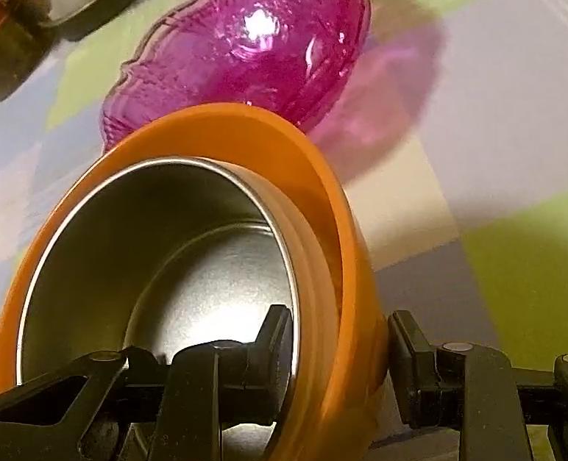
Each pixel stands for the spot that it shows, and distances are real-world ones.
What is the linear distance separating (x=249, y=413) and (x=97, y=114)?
1.497 feet

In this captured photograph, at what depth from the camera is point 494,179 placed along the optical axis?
0.232 metres

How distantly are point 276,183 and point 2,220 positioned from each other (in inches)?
17.51

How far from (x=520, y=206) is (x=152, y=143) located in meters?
0.151

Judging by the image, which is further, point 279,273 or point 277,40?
point 277,40

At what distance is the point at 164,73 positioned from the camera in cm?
37.4

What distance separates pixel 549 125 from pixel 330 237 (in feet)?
0.506

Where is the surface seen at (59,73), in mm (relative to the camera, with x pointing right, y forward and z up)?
(-277, 612, 184)

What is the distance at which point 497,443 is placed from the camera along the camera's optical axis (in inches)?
2.55

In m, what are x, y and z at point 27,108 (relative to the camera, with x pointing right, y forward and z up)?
(-0.320, 0.615, 0.144)

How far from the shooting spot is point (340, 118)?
30.5 centimetres

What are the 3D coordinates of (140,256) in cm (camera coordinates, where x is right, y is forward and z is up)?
(-4.8, 17.8, -0.9)

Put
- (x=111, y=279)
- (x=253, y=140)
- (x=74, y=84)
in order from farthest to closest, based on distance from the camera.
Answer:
1. (x=74, y=84)
2. (x=111, y=279)
3. (x=253, y=140)

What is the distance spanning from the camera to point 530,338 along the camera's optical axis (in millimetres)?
191

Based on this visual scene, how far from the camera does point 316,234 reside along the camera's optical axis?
0.136 meters

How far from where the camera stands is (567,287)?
0.191 metres

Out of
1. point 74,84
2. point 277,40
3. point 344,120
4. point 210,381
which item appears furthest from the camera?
point 74,84

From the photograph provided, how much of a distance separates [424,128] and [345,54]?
0.180ft

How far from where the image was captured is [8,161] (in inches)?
22.29

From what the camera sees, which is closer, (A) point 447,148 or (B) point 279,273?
(B) point 279,273

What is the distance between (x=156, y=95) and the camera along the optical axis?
36.8cm

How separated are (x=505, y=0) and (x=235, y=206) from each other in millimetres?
221
